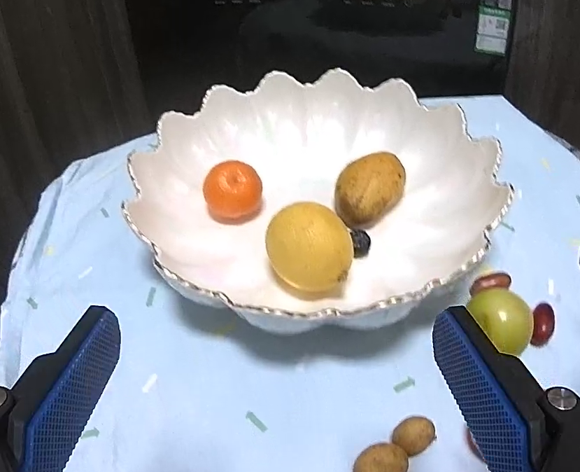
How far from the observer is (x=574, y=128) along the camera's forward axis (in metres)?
0.537

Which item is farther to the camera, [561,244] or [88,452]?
[561,244]

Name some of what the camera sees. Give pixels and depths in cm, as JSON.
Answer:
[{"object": "built-in oven", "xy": [322, 24], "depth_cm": 54.7}, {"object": "white scalloped bowl", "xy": [449, 164], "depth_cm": 34.5}, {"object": "lemon", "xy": [307, 246], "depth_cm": 26.2}, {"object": "brown oblong fruit", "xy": [370, 188], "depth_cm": 32.4}]

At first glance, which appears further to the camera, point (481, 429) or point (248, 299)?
point (248, 299)

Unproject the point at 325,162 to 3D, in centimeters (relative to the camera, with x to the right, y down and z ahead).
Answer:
(3.4, -6.9, 40.2)

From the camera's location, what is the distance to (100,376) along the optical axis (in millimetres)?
98

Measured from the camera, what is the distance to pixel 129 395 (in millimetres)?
241

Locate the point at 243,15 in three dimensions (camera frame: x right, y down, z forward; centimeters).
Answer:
(-6.6, -32.0, 56.4)

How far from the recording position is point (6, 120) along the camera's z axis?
1.538 ft

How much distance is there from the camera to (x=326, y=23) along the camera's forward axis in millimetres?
544

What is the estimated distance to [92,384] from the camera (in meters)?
0.093

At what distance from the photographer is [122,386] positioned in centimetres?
24.5

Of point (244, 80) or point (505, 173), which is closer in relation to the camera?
point (505, 173)

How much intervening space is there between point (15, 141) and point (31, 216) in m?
0.117

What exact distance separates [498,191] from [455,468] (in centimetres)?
18.3

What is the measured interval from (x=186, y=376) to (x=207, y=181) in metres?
0.151

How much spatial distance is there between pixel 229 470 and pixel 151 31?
64.2 cm

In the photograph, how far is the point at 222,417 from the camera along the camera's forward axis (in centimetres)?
23.4
